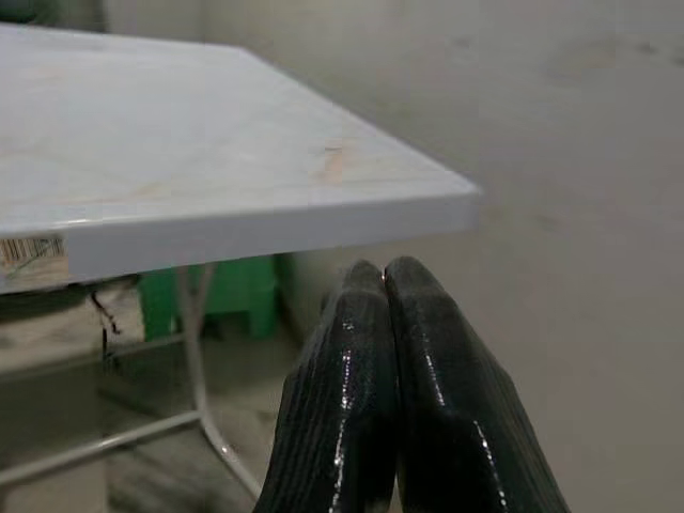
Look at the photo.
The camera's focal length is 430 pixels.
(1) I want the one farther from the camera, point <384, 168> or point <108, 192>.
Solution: point <384, 168>
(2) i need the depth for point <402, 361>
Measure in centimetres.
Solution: 6.7
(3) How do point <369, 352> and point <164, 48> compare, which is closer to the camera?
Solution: point <369, 352>
